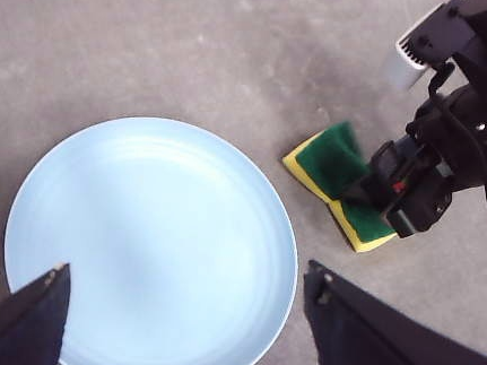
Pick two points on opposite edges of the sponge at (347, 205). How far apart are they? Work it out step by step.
True span ≈ 10.1 cm
Endpoints: (313, 136), (369, 249)
Span in pixels = sqrt((369 - 313)^2 + (249 - 136)^2) = 126 px
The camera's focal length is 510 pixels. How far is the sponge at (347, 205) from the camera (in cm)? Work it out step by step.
Depth = focal length * true span / span in pixels = 510 * 10.1 / 126 = 40.9 cm
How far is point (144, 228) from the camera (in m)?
0.380
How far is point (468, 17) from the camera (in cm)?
28.5
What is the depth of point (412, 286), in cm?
42.4
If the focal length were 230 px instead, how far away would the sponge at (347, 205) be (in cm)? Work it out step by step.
Depth = focal length * true span / span in pixels = 230 * 10.1 / 126 = 18.4 cm
